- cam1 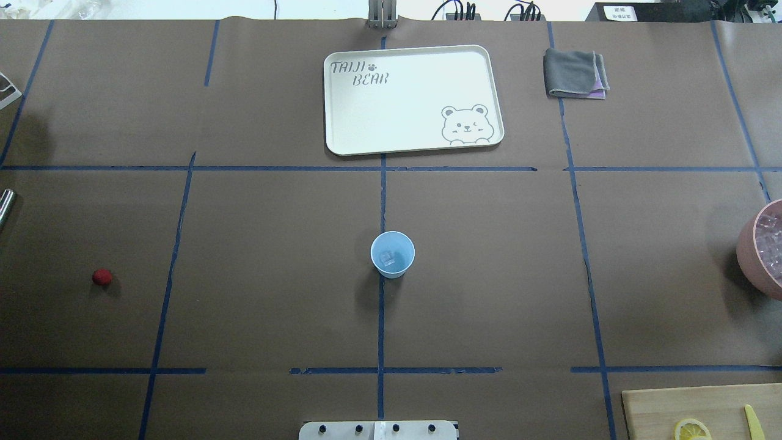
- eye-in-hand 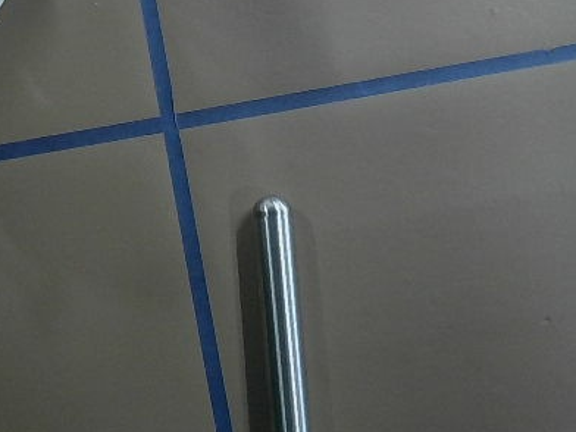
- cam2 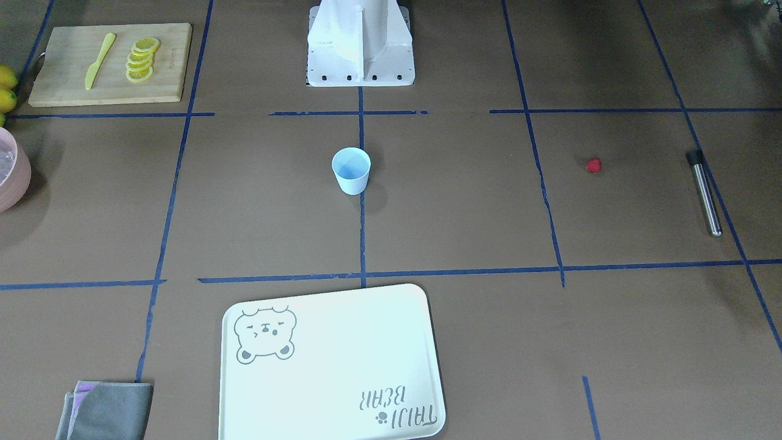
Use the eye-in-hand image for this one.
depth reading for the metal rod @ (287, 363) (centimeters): 40.6
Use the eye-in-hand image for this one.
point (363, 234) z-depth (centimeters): 42.0
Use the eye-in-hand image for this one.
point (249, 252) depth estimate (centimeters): 41.6
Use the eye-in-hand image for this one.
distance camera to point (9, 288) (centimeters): 40.9
